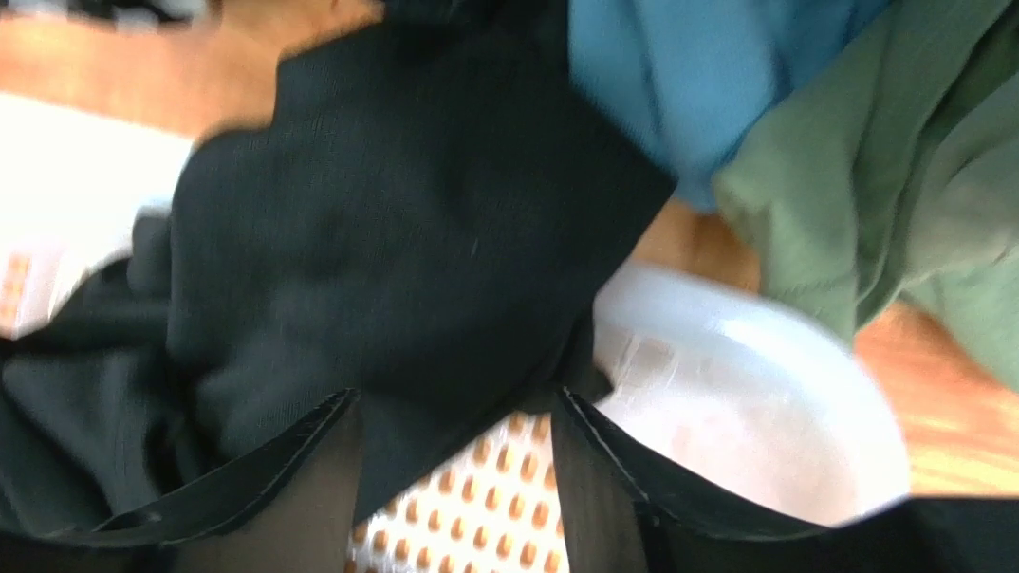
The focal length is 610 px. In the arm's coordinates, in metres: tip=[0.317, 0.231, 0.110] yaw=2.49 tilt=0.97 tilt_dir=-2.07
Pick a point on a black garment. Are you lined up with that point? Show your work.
Black garment: at (382, 254)
Spot straight below the gripper: (454, 409)
Gap right in the image: about -0.010 m
Gap up in the image: about 0.034 m
Image right, in the arm's axes = (cos(yaw), sin(yaw)) = (cos(2.49), sin(2.49)) = (-0.795, 0.606)
Image up, in the arm's axes = (-sin(yaw), cos(yaw)) = (-0.606, -0.795)
Move = gap right * image right + gap up * image up = -0.010 * (-0.795, 0.606) + 0.034 * (-0.606, -0.795) = (-0.013, -0.033) m
Goal = tip + move = (0.317, 0.231) + (-0.013, -0.033) = (0.304, 0.198) m
Length of the move = sqrt((-0.013)^2 + (-0.033)^2) = 0.035 m
Lined up (within 0.02 m)? 0.035 >= 0.02, so no
